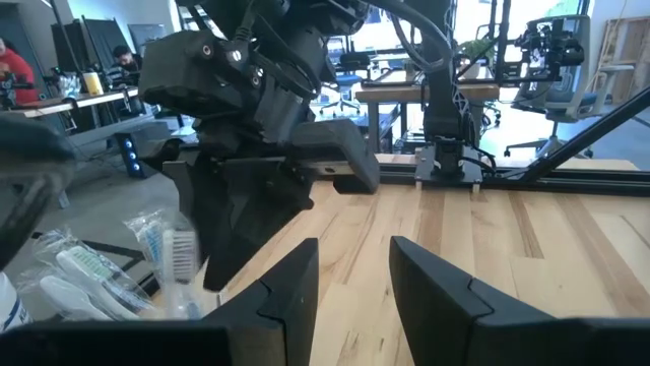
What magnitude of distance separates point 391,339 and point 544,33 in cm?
236.1

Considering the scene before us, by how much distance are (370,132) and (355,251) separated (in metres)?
1.551

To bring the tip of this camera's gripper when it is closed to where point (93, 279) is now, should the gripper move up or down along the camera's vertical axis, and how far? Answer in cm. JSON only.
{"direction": "down", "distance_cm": 4.1}

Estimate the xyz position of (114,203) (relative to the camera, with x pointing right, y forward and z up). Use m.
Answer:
(-1.932, 2.961, -0.161)

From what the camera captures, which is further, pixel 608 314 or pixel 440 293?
pixel 608 314

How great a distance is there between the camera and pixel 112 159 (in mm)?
3903

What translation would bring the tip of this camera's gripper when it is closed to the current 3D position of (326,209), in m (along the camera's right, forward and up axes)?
(-0.011, 0.509, -0.026)

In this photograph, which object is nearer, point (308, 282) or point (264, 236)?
point (308, 282)

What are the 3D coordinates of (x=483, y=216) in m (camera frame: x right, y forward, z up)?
(0.261, 0.544, -0.050)

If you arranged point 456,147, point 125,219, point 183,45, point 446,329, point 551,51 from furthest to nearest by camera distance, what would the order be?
point 125,219, point 551,51, point 456,147, point 183,45, point 446,329

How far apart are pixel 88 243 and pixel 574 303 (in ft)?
9.331

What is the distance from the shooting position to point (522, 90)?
8.263ft

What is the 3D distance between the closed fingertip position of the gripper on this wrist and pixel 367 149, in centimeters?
8.4

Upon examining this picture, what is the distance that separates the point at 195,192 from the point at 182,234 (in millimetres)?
27

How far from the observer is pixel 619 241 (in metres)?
0.449

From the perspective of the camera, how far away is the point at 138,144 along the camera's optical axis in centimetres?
340.4

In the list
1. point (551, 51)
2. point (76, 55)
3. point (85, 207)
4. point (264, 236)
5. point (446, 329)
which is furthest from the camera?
point (76, 55)

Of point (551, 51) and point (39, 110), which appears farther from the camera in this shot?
point (39, 110)

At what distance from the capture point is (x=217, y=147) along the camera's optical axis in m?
0.208

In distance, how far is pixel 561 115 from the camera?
2474 mm

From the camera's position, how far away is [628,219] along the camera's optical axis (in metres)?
0.494

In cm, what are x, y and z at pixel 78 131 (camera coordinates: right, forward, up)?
(-241.6, 316.3, 52.9)

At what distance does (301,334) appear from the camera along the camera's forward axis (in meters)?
0.070

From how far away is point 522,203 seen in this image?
0.567 metres

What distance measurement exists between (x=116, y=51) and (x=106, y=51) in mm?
171

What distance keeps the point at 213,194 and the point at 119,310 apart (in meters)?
0.100

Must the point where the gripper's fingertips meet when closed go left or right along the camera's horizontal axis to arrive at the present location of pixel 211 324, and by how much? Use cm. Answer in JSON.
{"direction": "left", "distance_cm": 2.2}
